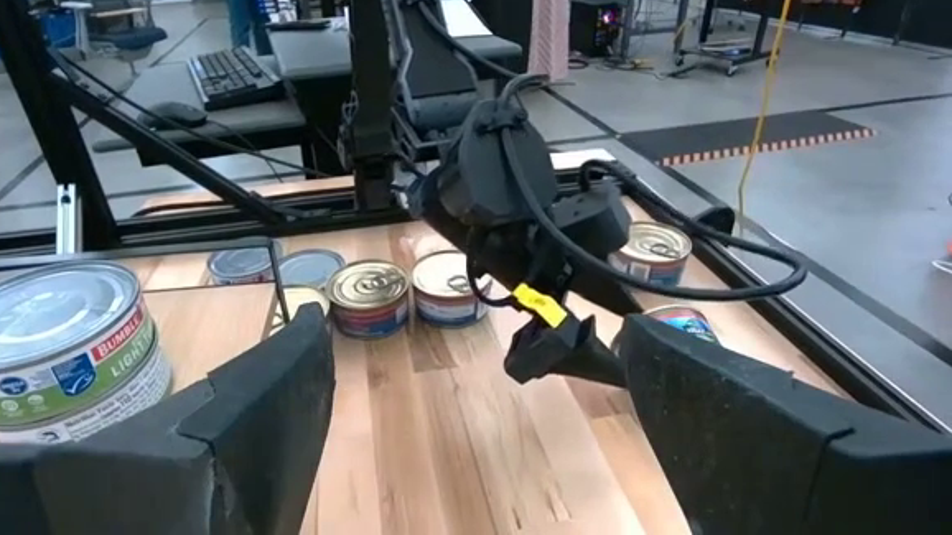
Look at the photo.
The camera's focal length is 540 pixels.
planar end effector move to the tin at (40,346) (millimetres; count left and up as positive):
(182, -68)
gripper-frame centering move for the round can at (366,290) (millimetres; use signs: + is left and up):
(80, -181)
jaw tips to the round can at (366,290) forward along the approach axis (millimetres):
392
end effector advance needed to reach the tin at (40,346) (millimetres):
102
